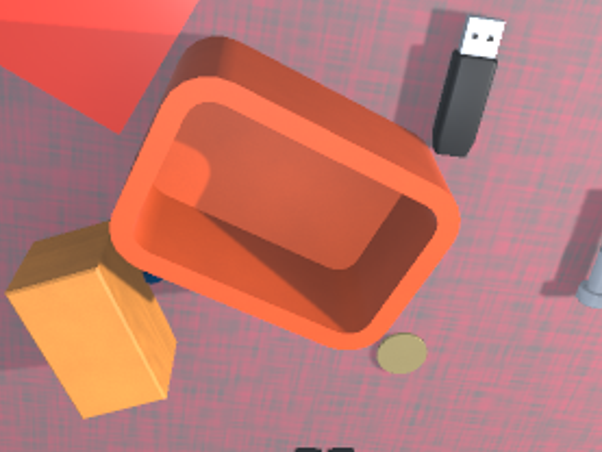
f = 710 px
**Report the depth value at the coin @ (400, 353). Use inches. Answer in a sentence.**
The coin @ (400, 353) has a depth from the camera of 12.1 inches.

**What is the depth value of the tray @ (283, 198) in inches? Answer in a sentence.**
The tray @ (283, 198) lies at roughly 10.6 inches from the camera.

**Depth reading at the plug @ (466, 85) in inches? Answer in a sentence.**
Along the camera's viewing axis, the plug @ (466, 85) is 9.6 inches out.

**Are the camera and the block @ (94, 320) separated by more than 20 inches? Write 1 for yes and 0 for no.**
0

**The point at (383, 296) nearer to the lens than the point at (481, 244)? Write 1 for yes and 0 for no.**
1

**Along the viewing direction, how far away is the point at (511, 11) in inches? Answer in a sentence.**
The range from the camera to the point at (511, 11) is 9.5 inches.

